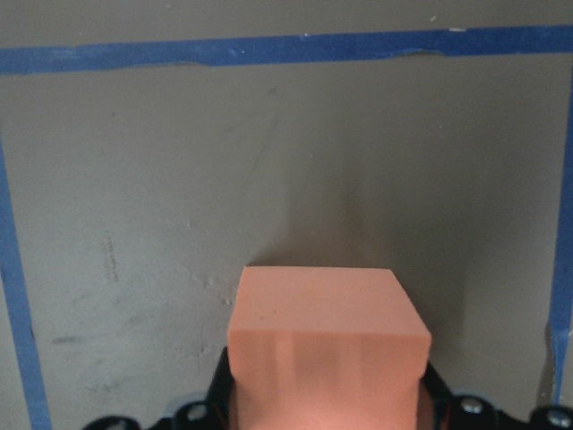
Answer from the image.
### please estimate depth for point (x=29, y=405)
A rough figure will do.
About 19 centimeters.

### Can you tell how far point (x=23, y=184) is from the camera? A rough figure will do.
It's 17 centimeters away.

### Let me know the depth of point (x=368, y=226). A rough figure will do.
Estimated at 17 centimeters.

### Does point (x=55, y=298) fall at a range of less than 40 centimeters from the camera?
Yes

### What's the camera depth reading for point (x=419, y=82)? A rough figure will do.
16 centimeters.

### If I'm looking through this camera, how far away is point (x=323, y=221)? A rough figure will do.
Close to 17 centimeters.

### How far away does point (x=70, y=290) sit from the point where this was shot? A rough figure will do.
Roughly 18 centimeters.

